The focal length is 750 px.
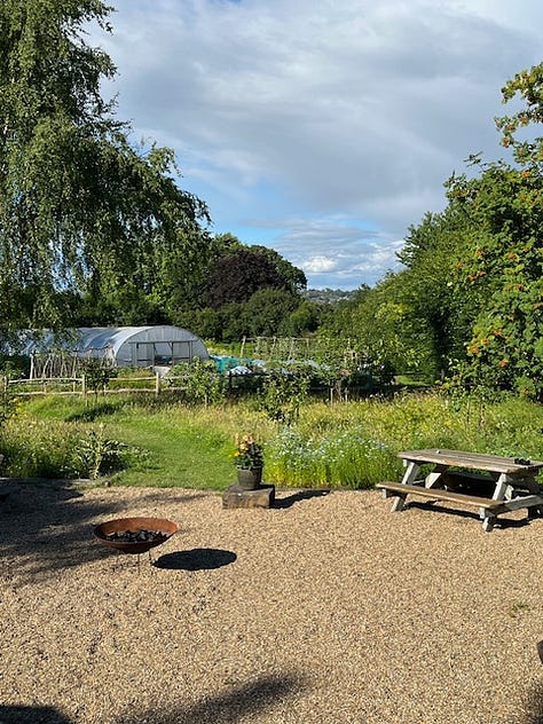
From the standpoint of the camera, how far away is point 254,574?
5668 mm

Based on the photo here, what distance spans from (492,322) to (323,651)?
5.64 metres

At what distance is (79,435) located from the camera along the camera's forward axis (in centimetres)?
1086

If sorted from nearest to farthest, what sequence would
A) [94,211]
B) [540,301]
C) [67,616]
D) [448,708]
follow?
[448,708] < [67,616] < [540,301] < [94,211]

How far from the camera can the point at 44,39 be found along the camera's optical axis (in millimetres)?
14531

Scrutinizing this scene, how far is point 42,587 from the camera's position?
17.6 feet

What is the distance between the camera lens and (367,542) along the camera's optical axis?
21.6 ft

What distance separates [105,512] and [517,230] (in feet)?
20.0

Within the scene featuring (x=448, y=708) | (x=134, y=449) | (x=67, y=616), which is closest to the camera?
(x=448, y=708)

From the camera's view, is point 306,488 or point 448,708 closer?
point 448,708

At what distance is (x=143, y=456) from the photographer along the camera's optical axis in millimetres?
10359

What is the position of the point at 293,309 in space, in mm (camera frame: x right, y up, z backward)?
(1486, 3468, -49594)

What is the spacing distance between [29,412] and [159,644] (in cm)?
1210

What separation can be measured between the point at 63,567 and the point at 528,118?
7744mm

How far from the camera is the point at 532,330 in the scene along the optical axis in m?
8.54

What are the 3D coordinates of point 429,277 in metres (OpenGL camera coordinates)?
(3.90, 2.08, -18.44)

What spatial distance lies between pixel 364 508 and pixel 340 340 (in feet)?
39.4

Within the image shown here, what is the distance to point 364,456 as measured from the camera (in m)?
9.01

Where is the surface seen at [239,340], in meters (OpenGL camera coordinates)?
(-1.97, 1.33, -46.62)

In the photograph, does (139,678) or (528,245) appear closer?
(139,678)

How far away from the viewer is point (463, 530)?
700 centimetres

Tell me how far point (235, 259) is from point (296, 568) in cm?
5746
